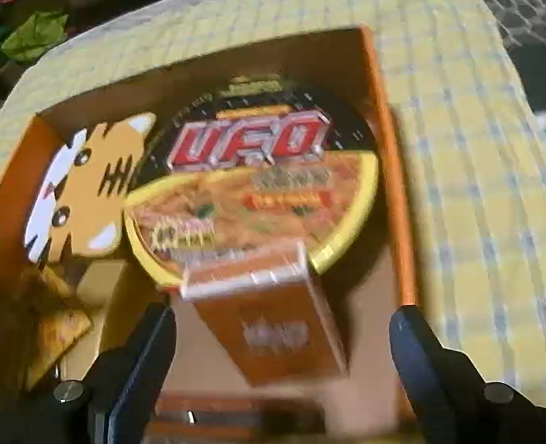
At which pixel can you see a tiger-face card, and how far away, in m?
[82, 190], 0.301 m

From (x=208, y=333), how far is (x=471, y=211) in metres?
0.191

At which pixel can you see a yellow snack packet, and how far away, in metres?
(34, 333), 0.222 metres

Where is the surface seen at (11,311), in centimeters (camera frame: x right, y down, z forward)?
(-17.5, 6.2, 23.6)

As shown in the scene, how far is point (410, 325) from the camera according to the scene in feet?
0.329

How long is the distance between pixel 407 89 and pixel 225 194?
18.5 centimetres

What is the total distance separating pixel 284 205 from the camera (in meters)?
0.238

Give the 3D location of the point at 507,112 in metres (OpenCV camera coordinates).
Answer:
(0.182, -0.084, 0.281)

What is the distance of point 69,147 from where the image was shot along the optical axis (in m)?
0.340

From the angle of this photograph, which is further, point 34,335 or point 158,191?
point 158,191

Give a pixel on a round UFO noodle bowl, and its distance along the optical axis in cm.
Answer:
(255, 184), 25.0 cm

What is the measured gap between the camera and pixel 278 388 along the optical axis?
23.6 cm

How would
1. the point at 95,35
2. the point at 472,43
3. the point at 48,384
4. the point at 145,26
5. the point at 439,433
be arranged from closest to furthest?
the point at 439,433 < the point at 48,384 < the point at 472,43 < the point at 145,26 < the point at 95,35

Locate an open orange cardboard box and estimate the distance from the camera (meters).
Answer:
(376,89), 0.213 meters

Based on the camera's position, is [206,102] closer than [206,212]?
No

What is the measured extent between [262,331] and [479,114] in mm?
232

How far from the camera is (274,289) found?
0.585 ft

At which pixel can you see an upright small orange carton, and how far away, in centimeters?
(271,319), 19.2 centimeters

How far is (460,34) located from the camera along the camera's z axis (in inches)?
13.38

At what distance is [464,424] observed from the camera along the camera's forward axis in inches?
2.56

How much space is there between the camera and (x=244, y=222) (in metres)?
0.240

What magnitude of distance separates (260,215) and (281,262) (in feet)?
0.211
